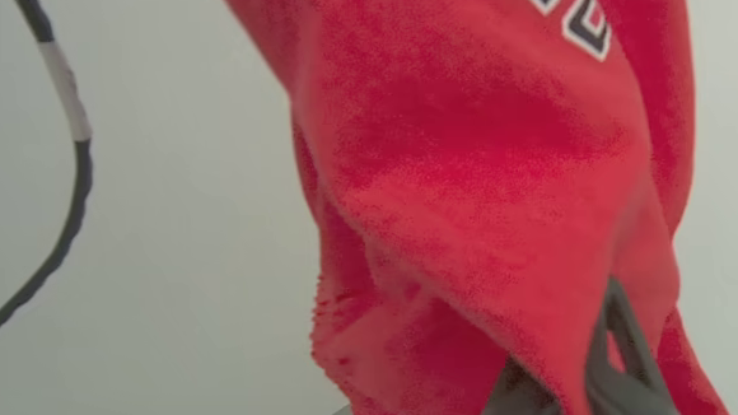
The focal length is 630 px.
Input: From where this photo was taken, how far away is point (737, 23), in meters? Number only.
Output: 0.447
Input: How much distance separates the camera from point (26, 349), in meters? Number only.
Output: 0.598
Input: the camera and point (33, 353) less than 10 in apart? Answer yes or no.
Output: no
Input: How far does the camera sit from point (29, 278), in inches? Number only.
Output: 23.5
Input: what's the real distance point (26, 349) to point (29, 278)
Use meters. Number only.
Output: 0.060
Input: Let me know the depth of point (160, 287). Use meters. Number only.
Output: 0.642
